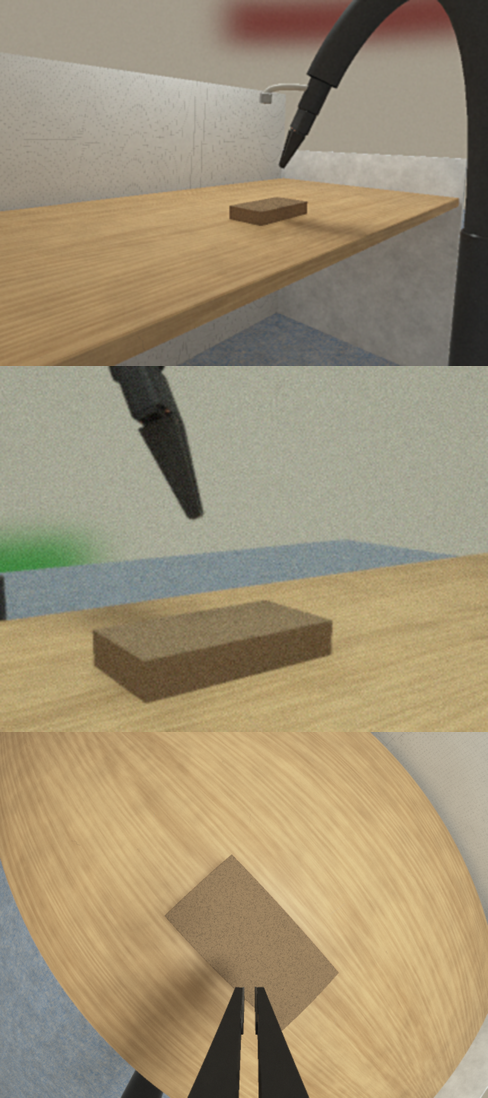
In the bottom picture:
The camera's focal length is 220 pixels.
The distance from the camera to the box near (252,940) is 23.6cm.
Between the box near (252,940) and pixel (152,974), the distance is 13.1cm.
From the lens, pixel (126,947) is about 25.0cm away.
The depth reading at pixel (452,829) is 33.0cm.
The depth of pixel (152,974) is 25.3cm.
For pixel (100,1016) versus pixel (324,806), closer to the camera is pixel (100,1016).
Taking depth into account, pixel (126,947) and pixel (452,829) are 67.5cm apart.
